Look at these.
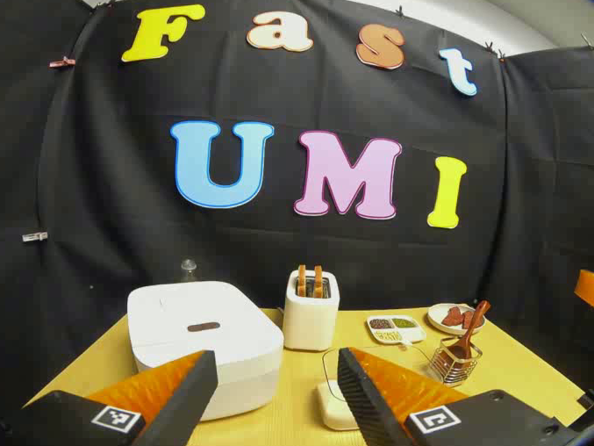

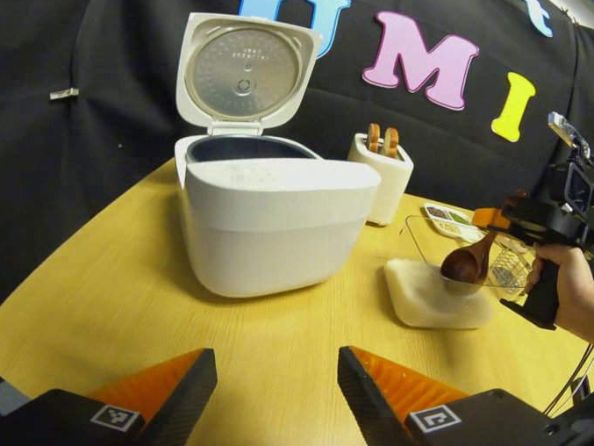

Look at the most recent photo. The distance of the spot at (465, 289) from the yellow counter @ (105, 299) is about 523 mm.
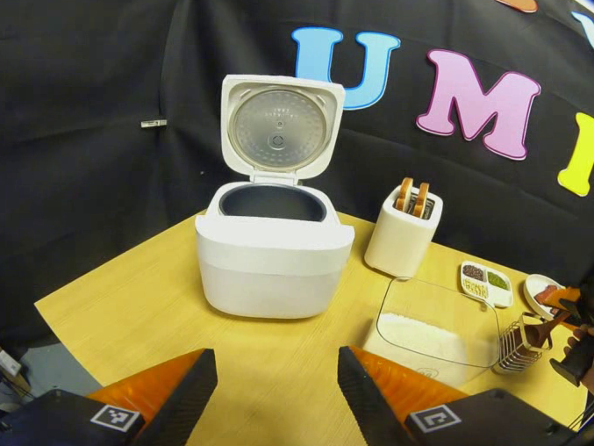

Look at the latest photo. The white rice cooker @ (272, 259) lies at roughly 349 mm from the camera.
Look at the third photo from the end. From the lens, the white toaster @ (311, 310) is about 592 mm away.
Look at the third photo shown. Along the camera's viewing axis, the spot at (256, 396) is 311 mm out.
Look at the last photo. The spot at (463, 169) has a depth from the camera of 695 mm.
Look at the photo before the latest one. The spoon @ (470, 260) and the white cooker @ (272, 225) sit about 326 mm from each other.
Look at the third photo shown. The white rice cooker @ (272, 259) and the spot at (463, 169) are 660 mm apart.
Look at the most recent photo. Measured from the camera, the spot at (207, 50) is 777 mm away.
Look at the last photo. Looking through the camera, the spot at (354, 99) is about 735 mm away.
